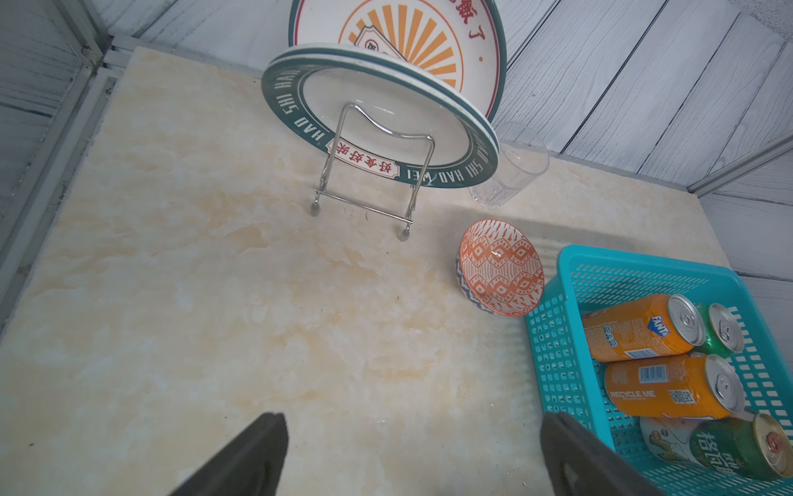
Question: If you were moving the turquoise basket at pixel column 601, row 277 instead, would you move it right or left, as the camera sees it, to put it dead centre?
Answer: left

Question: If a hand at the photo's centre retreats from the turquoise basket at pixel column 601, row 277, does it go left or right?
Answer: left

